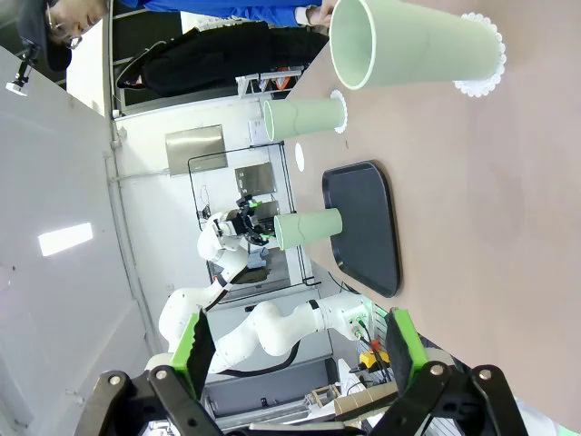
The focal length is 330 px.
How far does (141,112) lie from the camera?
4.088 m

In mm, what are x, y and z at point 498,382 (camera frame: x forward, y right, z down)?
(82, 65, 50)

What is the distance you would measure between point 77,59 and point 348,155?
182.68 inches

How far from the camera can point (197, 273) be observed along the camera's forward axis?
14.342ft

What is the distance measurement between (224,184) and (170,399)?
14.373ft

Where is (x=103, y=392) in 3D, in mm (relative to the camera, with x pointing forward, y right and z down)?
(85, -62, 54)

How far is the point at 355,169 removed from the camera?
652mm

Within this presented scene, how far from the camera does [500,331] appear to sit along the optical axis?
33.6cm

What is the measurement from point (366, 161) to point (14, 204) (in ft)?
8.168

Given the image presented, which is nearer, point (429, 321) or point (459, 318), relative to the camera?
point (459, 318)

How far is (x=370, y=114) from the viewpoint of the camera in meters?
0.555

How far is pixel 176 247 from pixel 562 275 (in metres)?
4.467

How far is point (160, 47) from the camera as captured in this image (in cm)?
206.3

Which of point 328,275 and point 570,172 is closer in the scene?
point 570,172

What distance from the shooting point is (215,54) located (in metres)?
2.086

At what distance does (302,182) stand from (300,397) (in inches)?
196.16

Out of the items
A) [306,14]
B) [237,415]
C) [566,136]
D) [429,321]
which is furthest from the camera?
[237,415]

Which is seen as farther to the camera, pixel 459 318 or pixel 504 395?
pixel 459 318

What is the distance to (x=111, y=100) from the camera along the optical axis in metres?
3.906

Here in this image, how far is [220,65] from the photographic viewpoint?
217.0cm

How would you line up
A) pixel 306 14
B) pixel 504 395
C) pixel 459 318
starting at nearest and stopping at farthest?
pixel 504 395
pixel 459 318
pixel 306 14

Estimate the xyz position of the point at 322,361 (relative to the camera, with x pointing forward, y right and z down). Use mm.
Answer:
(5056, 456, 2182)

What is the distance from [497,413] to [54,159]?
11.122 ft
